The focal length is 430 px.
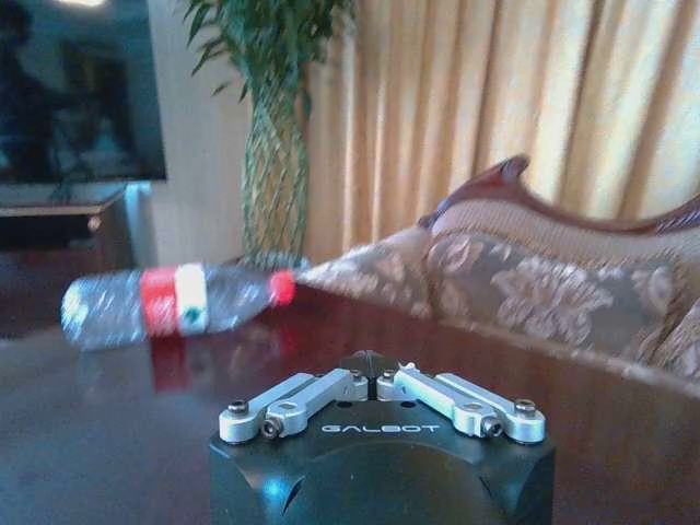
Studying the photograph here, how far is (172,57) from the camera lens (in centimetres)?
224.8

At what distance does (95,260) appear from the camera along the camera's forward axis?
190.3 centimetres

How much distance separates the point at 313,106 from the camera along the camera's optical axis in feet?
8.13

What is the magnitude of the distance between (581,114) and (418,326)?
1.75 m

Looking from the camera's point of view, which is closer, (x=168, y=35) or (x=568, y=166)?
(x=568, y=166)

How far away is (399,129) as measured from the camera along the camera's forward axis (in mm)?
2237

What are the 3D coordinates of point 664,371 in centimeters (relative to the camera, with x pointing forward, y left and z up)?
(108.2, -81.4, -27.0)

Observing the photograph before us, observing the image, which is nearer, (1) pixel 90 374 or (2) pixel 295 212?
(1) pixel 90 374

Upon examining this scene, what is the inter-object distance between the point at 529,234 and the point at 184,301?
125.1 cm

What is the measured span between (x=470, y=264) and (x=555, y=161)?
2.790 feet

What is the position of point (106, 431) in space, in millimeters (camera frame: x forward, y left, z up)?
(290, 163, -113)

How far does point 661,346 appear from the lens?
111.1 centimetres

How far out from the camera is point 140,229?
2307 mm

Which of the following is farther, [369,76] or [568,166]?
[369,76]

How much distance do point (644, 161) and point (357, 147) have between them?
52.99 inches

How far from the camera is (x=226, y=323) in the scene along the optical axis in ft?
1.39

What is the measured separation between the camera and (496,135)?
78.40 inches

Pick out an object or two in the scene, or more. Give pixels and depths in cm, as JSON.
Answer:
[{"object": "bottle", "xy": [176, 305], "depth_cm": 39.5}]
